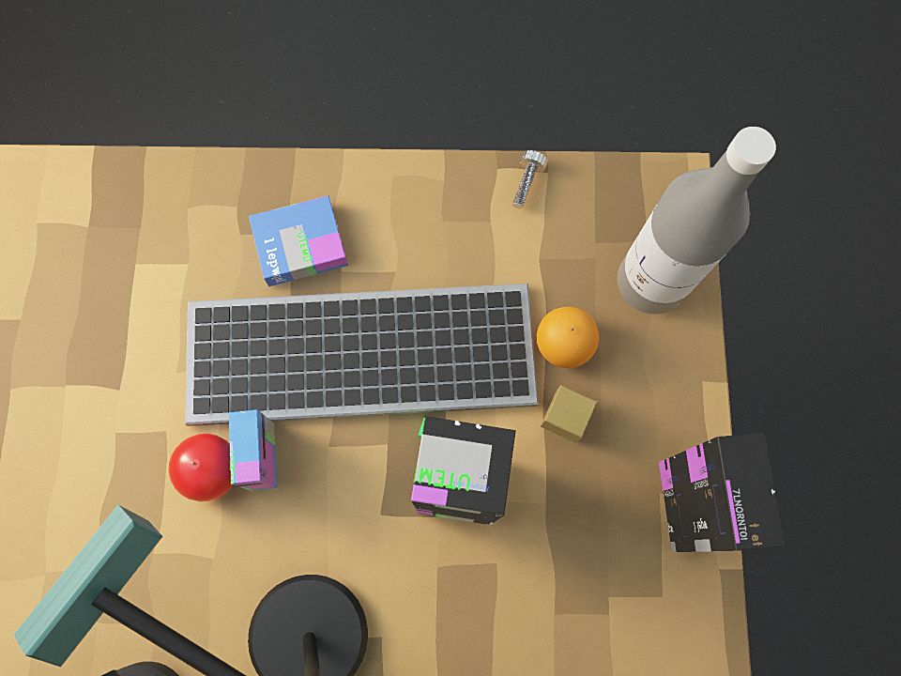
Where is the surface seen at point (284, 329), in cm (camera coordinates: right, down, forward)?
(-17.2, -0.9, 85.5)

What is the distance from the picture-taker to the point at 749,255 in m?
1.66

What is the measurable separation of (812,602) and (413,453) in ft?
3.35

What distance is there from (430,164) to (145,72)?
111.1cm

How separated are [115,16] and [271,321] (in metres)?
1.28

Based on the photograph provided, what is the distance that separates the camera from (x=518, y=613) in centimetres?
79.8

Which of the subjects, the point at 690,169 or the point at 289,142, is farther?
the point at 289,142

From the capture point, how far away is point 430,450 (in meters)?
0.64

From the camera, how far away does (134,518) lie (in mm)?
486

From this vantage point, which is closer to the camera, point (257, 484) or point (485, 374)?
point (257, 484)

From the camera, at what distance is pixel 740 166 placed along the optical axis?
1.976 feet

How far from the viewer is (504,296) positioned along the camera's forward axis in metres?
0.87

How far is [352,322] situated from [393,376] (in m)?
0.07

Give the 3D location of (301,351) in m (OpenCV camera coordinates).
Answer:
(-0.153, 0.014, 0.846)

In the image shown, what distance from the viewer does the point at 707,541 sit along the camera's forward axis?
2.307 ft

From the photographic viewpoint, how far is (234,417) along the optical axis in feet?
2.51

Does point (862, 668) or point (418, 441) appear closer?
point (418, 441)
